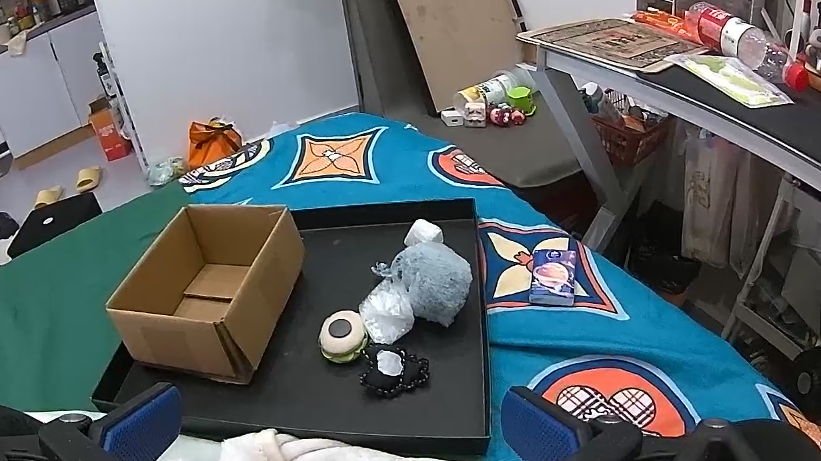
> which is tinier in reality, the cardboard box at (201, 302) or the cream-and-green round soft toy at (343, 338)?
The cream-and-green round soft toy
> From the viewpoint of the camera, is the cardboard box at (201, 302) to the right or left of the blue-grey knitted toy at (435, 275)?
Left
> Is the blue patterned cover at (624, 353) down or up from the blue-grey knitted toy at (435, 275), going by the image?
Down
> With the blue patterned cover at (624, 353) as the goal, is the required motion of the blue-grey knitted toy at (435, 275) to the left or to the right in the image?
Right
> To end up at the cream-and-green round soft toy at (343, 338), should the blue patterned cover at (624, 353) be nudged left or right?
Left
